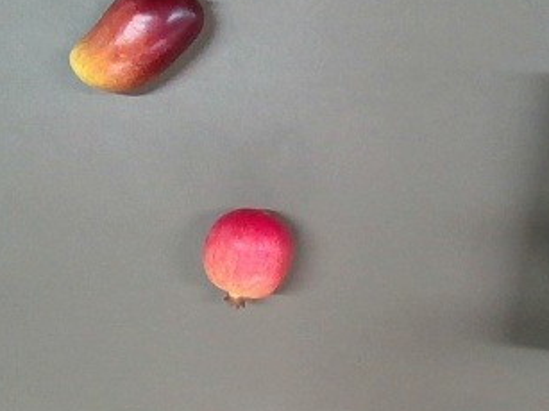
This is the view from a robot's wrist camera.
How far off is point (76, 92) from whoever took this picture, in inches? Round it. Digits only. 26
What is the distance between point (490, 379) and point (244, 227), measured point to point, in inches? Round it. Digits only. 11
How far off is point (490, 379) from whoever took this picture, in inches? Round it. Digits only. 25
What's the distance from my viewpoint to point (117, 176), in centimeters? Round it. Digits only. 66
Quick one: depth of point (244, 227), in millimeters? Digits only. 591
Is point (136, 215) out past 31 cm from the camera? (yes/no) Yes
